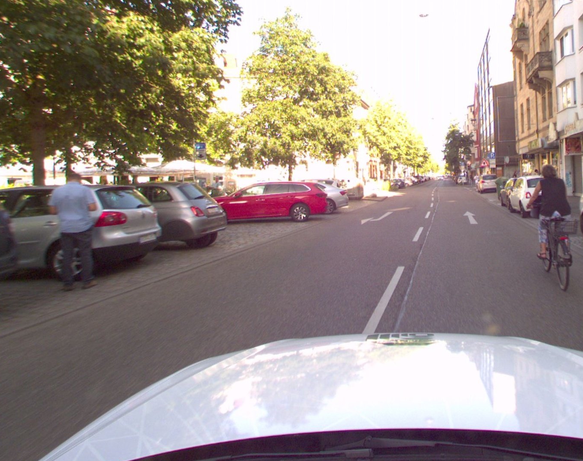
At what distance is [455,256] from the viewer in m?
7.62

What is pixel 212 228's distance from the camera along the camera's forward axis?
33.3 ft

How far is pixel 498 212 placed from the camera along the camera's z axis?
16.1m

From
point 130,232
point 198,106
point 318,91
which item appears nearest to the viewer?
point 130,232

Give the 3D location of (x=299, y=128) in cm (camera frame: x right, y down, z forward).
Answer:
(53, -568, 2373)

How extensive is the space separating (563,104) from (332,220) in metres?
15.7

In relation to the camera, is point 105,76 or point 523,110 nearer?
point 105,76

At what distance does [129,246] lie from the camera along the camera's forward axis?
7635mm

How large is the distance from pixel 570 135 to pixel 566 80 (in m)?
4.01

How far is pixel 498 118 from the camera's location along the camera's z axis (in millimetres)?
52965

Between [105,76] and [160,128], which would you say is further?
[160,128]

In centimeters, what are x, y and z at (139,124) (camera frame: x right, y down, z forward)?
(-438, -323, 1374)

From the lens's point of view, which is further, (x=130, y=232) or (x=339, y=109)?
(x=339, y=109)

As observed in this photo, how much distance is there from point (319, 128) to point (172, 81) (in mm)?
12778

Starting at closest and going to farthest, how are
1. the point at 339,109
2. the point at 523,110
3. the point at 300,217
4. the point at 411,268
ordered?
the point at 411,268 → the point at 300,217 → the point at 339,109 → the point at 523,110

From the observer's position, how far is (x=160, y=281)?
23.8ft

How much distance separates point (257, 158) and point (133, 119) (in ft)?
34.0

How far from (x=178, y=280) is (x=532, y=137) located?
104 ft

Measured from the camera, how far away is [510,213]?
15335 mm

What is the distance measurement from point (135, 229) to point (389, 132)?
138 ft

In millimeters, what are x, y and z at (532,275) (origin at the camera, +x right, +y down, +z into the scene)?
(3630, 722, 5807)

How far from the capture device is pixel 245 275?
7.26 m

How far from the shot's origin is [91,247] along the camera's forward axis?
706cm
